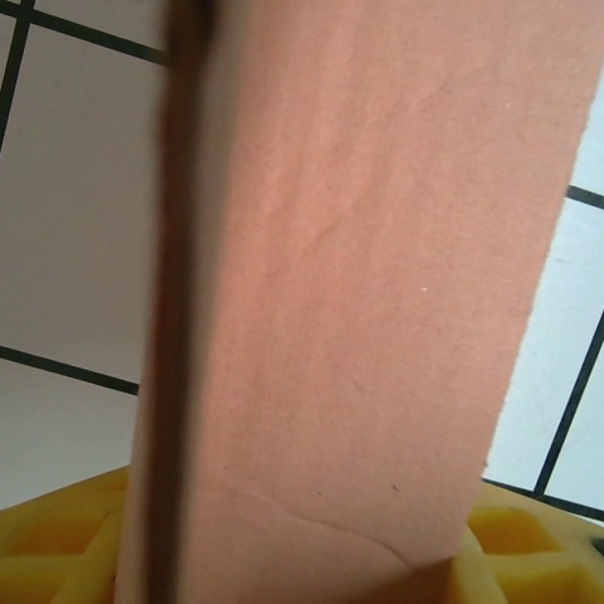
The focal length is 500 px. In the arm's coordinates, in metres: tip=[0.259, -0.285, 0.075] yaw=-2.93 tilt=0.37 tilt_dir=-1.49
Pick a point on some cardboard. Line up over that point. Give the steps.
Cardboard: pixel (379, 175)
Going straight down, the gripper lands at: (274, 486)
Error right in the image ~ 0.008 m
Error up in the image ~ 0.051 m
Image right, in the arm's axes = (cos(yaw), sin(yaw)) = (cos(-2.93), sin(-2.93)) = (-0.978, -0.210)
Image up, in the arm's axes = (-sin(yaw), cos(yaw)) = (0.210, -0.978)
Move = error right * image right + error up * image up = 0.008 * (-0.978, -0.210) + 0.051 * (0.210, -0.978) = (0.003, -0.052) m
Goal = tip + move = (0.259, -0.285) + (0.003, -0.052) = (0.262, -0.337) m
Distance to move = sqrt(0.003**2 + (-0.052)**2) = 0.052 m
Lined up to begin with (within 0.02 m)? 0.052 >= 0.02, so no
